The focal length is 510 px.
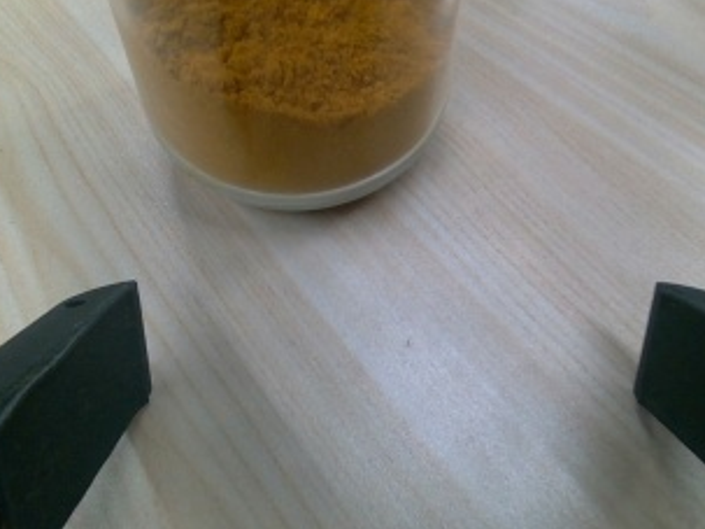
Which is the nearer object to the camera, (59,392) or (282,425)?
(59,392)

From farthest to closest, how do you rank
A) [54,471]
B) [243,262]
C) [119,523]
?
[243,262]
[119,523]
[54,471]

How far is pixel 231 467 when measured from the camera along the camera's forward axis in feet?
0.417

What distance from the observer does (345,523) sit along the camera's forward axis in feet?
0.399

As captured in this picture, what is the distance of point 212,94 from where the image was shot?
4.96 inches

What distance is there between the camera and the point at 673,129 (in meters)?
0.187

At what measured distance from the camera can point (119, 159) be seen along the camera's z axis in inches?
6.93

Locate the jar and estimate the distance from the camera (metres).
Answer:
[289,94], 0.125 metres

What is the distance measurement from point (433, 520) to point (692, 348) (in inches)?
2.78

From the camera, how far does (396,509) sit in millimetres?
123

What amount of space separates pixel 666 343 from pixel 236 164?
0.112m

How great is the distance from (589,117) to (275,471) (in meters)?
0.164

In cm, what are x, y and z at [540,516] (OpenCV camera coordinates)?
(4.6, 6.1, 12.3)

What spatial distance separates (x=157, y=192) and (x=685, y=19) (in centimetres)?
22.8

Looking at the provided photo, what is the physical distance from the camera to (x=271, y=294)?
151mm

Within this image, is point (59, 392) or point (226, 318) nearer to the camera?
point (59, 392)

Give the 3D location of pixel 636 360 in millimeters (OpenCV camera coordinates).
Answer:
(80, 27, 143)

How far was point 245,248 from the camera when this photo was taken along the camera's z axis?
0.522 feet
